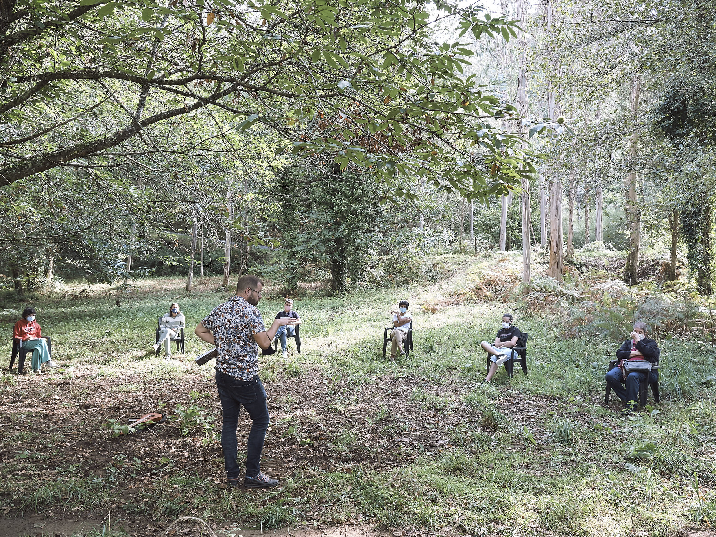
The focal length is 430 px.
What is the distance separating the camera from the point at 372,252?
1774 centimetres

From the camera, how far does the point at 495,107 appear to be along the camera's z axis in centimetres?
310

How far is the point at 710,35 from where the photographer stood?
24.5 feet

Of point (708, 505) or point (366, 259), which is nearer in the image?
point (708, 505)

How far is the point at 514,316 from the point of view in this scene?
1159 cm

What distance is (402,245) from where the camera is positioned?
17.2 meters

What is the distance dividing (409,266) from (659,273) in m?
9.38

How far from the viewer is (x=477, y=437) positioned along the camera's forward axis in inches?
182

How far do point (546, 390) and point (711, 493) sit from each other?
2797 millimetres

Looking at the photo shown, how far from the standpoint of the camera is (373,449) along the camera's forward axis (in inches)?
176

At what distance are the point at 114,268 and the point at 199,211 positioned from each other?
8881 millimetres

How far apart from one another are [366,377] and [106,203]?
4836 millimetres

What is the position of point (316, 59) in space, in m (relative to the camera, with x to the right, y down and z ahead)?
(-0.28, -1.42, 2.92)

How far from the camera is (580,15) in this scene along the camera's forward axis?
36.1 feet

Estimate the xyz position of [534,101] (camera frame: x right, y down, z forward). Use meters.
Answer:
(9.90, -9.34, 23.76)

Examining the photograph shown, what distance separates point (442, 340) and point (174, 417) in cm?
570

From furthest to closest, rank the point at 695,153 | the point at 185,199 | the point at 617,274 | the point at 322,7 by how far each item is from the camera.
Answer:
the point at 617,274 → the point at 695,153 → the point at 185,199 → the point at 322,7

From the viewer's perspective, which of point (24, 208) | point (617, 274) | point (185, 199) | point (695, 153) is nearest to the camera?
point (185, 199)

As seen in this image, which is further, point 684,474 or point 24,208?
point 24,208

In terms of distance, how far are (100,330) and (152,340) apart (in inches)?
88.9

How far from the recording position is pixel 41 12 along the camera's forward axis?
139 inches

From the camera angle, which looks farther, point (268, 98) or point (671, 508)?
point (268, 98)

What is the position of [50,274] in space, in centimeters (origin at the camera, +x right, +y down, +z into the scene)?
(-1337, 26, 1902)
